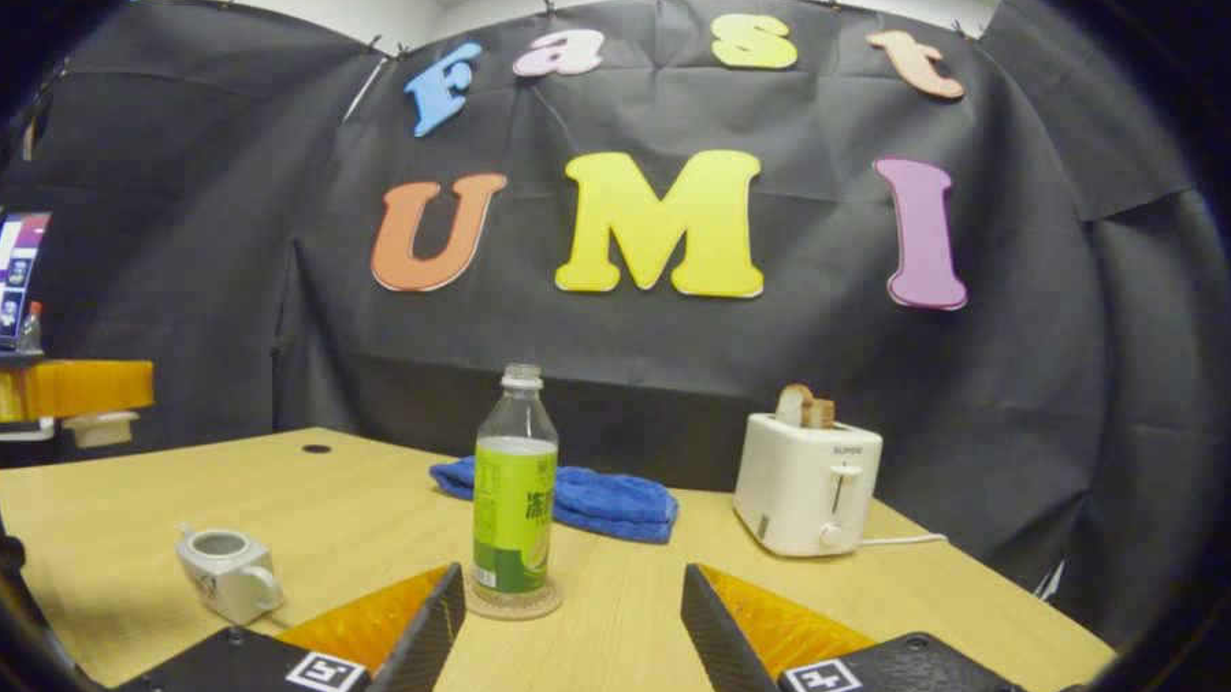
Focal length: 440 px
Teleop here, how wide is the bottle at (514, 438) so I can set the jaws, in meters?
approx. 0.056 m

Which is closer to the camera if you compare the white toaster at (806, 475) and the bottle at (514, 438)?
the bottle

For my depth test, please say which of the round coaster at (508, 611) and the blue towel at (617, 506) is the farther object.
the blue towel

